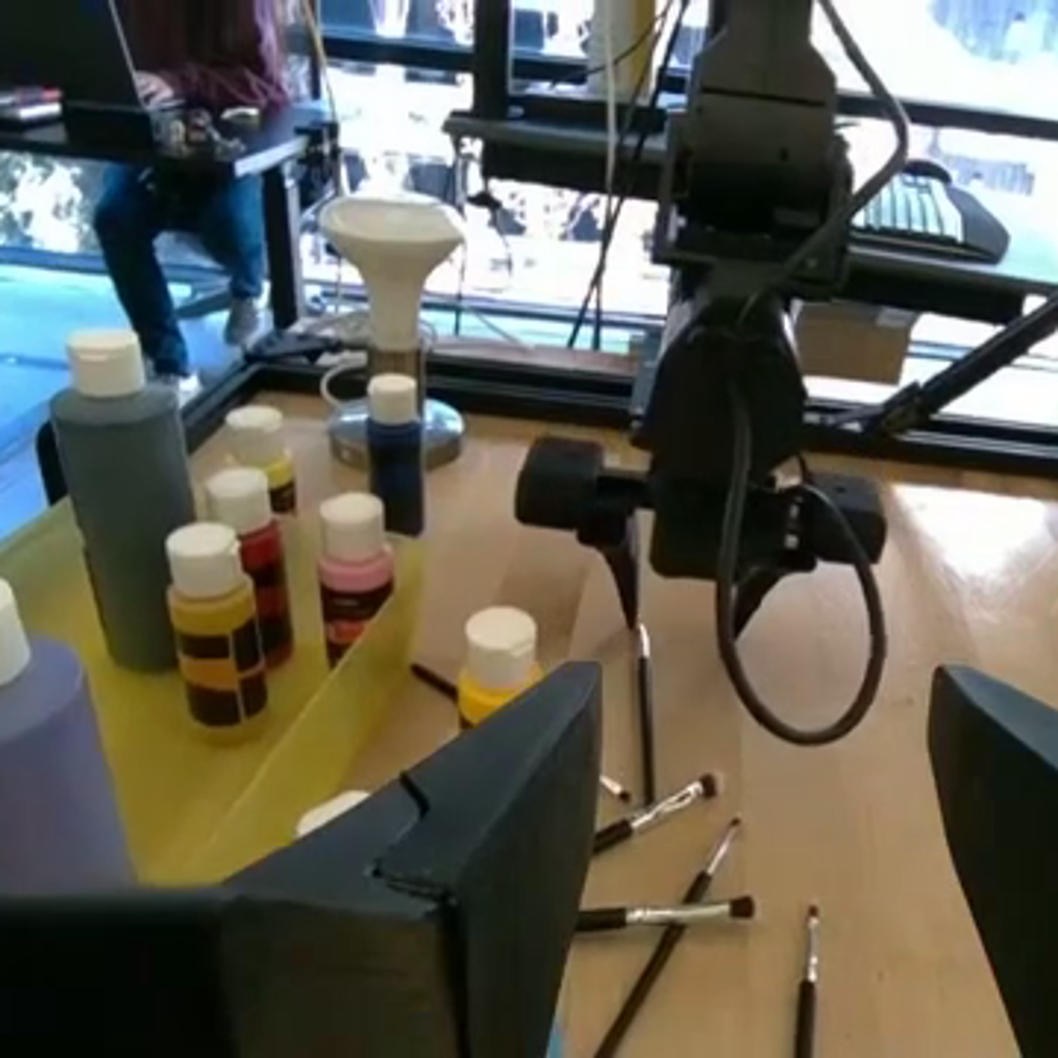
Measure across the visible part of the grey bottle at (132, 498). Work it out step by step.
Physical span ≈ 16.3 cm
Edge pixels: (99, 332), (166, 669)
Span in the image = √((166 - 99)² + (669 - 332)²) = 344 px
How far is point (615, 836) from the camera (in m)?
0.406
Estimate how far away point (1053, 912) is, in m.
0.078
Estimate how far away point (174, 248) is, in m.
2.748
